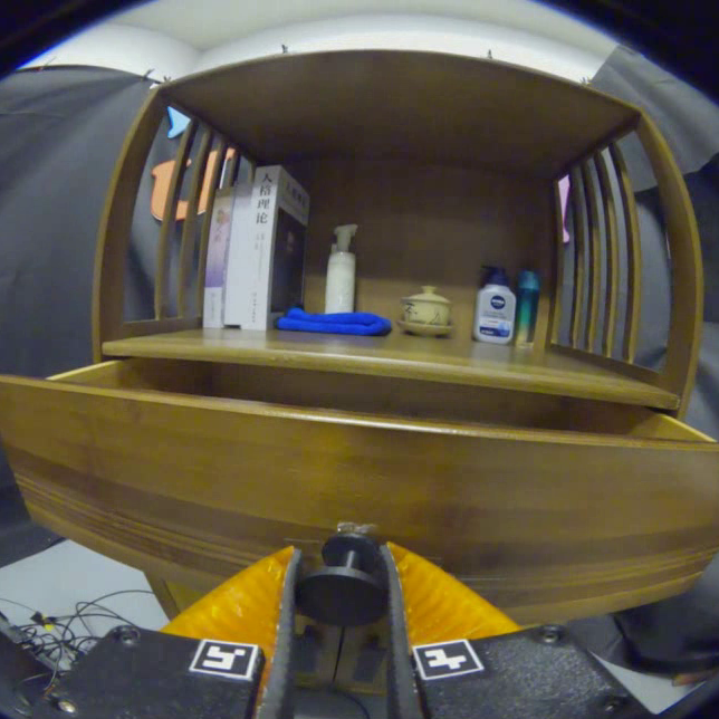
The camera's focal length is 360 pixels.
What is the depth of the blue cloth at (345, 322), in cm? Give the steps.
Real span ≈ 14.4 cm
Edges: (282, 318), (391, 326)
Span in pixels = √((391 − 282)² + (326 − 318)²) = 109 px
Depth = focal length × real span / span in pixels = 360 × 14.4 / 109 = 47.6 cm
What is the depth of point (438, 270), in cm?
54.0
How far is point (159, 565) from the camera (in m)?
0.171
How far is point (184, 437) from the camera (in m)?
0.146
